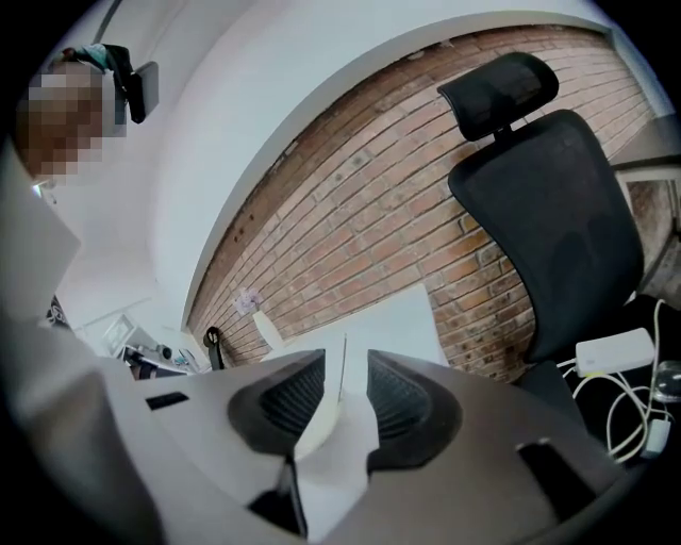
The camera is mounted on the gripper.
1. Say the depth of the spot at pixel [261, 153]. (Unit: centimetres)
~47.1 centimetres
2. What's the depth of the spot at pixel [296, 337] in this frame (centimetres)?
~80.1 centimetres
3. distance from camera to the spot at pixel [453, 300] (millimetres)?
~484 millimetres
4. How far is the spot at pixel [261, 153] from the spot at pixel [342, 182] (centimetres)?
~32.1 centimetres
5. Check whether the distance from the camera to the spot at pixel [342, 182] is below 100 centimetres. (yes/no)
yes
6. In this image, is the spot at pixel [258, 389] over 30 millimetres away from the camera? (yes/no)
yes
